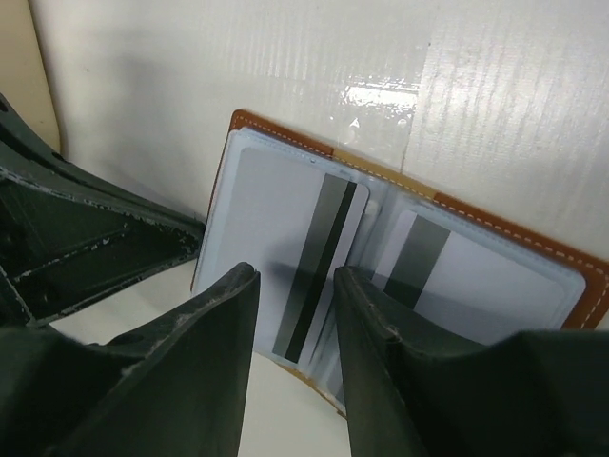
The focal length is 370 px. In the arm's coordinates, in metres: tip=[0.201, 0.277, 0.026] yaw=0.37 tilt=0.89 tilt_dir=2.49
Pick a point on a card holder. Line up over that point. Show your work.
Card holder: at (301, 208)
Where the gripper would land: (306, 268)
Error right in the image ≈ -0.002 m
Error up in the image ≈ 0.024 m
Image right, in the arm's axes = (cos(yaw), sin(yaw)) = (cos(0.37), sin(0.37)) = (0.932, 0.362)
Image up, in the arm's axes = (-sin(yaw), cos(yaw)) = (-0.362, 0.932)
Move = error right · image right + error up · image up = -0.002 · (0.932, 0.362) + 0.024 · (-0.362, 0.932) = (-0.011, 0.022) m
New position = tip + move = (0.201, 0.277) + (-0.011, 0.022) = (0.190, 0.299) m
Length of the move = √((-0.011)² + 0.022²) = 0.025 m
Already lined up (within 0.02 m)? 0.025 ≥ 0.02, so no
